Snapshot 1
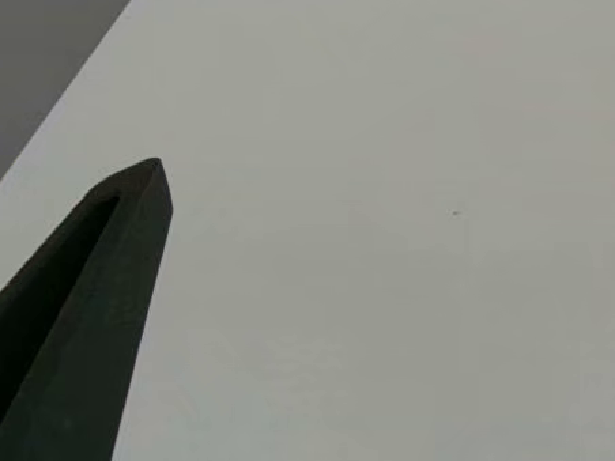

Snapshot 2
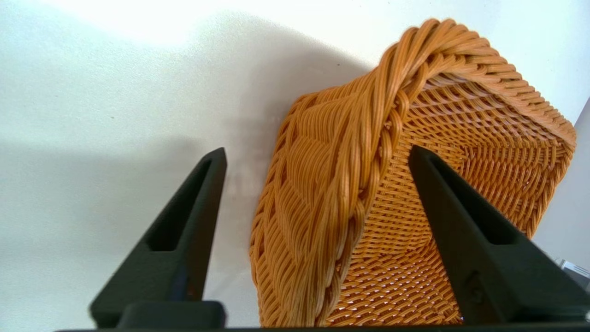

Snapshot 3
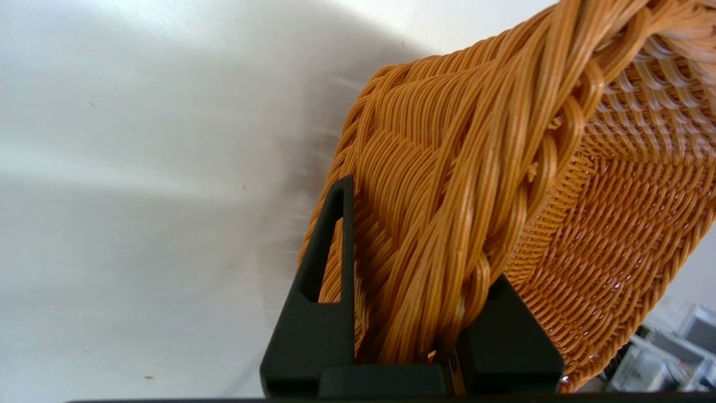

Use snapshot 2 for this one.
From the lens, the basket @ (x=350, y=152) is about 0.09 m away.
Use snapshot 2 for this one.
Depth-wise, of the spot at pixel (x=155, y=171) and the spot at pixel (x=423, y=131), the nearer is the spot at pixel (x=155, y=171).
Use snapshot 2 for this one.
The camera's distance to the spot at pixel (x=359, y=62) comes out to 0.19 m.
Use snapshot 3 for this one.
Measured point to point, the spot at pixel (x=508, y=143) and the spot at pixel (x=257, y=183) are 0.11 m apart.
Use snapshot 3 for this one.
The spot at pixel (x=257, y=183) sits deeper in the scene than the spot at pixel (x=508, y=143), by 0.09 m.
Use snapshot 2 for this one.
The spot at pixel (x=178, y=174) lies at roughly 0.14 m from the camera.
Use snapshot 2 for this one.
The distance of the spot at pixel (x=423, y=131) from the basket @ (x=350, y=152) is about 0.15 m.
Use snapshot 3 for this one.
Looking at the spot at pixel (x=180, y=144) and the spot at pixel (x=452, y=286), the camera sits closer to the spot at pixel (x=452, y=286).
